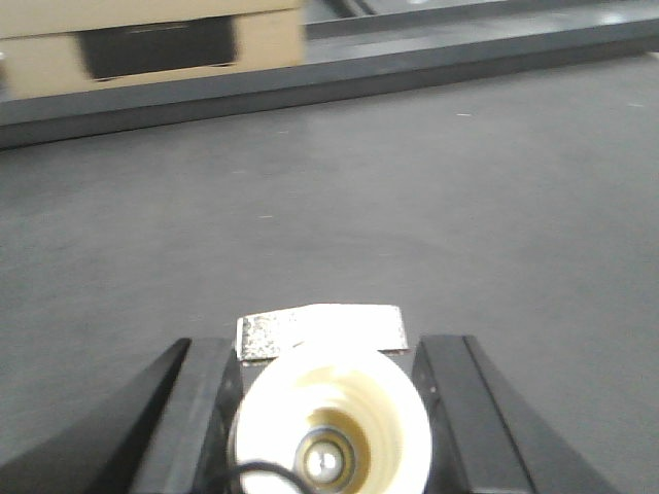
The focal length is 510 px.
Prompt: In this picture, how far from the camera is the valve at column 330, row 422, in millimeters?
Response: 110

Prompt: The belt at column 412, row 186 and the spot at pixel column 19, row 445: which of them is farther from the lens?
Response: belt at column 412, row 186

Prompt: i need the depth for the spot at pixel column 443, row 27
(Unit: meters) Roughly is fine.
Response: 1.19

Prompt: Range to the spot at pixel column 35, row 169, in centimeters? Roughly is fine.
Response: 80

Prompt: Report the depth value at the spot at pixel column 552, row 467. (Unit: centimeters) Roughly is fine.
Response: 8

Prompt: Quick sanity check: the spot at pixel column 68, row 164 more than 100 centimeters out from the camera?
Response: No.

